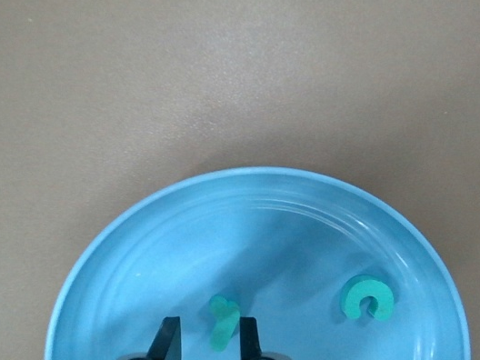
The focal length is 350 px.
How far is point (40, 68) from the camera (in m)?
0.167
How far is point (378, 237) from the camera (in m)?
0.164
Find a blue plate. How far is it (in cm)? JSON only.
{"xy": [274, 240], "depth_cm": 17.4}
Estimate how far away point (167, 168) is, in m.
0.174
